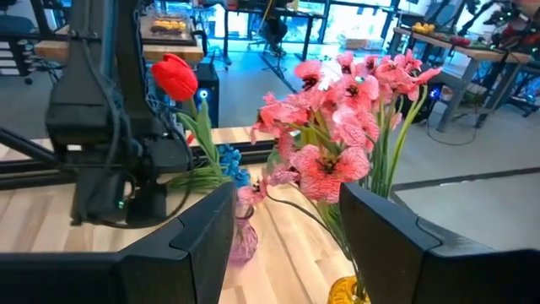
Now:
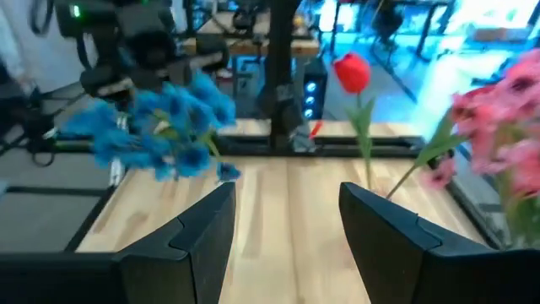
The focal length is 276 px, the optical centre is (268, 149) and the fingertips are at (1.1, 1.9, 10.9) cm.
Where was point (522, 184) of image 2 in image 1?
[309, 193]
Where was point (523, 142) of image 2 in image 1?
[309, 147]
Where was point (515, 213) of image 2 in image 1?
[328, 217]
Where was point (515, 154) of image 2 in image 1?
[302, 160]
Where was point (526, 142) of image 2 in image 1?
[310, 146]
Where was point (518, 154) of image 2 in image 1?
[304, 160]
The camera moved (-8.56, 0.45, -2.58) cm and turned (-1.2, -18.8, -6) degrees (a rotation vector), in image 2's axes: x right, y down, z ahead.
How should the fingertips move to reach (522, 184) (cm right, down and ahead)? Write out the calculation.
In image 1: (309, 193)
Lens distortion: small
With the camera's turn undone = (309, 193) rotated by (1.2, 18.8, 6) degrees = (404, 201)
Disparity in x = 404 - 522 = -118 px
Pixels from centre = 404 - 268 = 136 px
Depth = (focal length × move right - pixels from centre × move ahead) / disparity = (276 × (-8.56) - 136 × (-2.58)) / (-118) = (-2362.56 - (-350.88)) / (-118) = -2011.68 / (-118) = 17.0 cm
Right of the camera ≈ 15.9 cm
Down from the camera ≈ 2.2 cm
Offset = (right, down, depth) - fingertips = (15.9, 2.2, 17.0) - (1.1, 1.9, 10.9) = (14.8, 0.3, 6.1) cm
Would the fingertips close on that exact spot? no
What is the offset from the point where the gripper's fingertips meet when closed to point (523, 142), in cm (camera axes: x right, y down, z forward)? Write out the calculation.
In image 1: (309, 147)
Lens distortion: small
With the camera's turn undone = (309, 147) rotated by (1.2, 18.8, 6) degrees = (410, 151)
Disparity in x = 410 - 523 = -113 px
Pixels from centre = 410 - 268 = 142 px
Depth = (focal length × move right - pixels from centre × move ahead) / disparity = (276 × (-8.56) - 142 × (-2.58)) / (-113) = (-2362.56 - (-366.36)) / (-113) = -1996.2 / (-113) = 17.7 cm
Right of the camera ≈ 16.6 cm
Down from the camera ≈ -0.4 cm
Offset = (right, down, depth) - fingertips = (16.6, -0.4, 17.7) - (1.1, 1.9, 10.9) = (15.5, -2.3, 6.8) cm
Would the fingertips close on that exact spot? no
